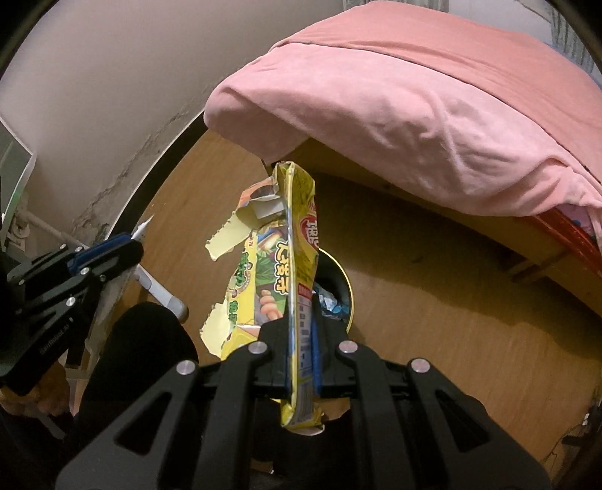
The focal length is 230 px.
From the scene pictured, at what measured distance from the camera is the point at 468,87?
349 millimetres

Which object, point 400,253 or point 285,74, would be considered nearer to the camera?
point 285,74

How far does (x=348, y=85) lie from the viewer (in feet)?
1.056

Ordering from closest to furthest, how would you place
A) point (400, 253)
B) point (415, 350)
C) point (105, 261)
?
point (105, 261) → point (415, 350) → point (400, 253)

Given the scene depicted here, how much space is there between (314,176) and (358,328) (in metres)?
0.524

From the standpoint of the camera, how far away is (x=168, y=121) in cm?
82.5

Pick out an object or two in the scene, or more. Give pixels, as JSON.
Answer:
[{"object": "torn yellow snack box", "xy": [297, 241]}]

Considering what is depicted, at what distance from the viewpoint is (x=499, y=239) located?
16.92 inches

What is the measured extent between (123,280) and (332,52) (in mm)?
655

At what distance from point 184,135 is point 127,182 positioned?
0.370 metres

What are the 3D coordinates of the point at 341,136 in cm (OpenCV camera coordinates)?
(6.5, -19.0, 35.9)

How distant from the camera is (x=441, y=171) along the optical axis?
317 mm

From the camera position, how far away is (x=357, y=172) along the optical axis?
0.522m

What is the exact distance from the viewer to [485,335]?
1.613ft

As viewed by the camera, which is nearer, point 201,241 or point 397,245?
point 397,245

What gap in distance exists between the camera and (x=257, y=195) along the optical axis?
0.575 feet

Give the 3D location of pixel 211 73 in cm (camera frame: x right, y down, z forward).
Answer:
(-47.4, -90.3, 88.0)

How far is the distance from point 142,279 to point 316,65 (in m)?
0.861
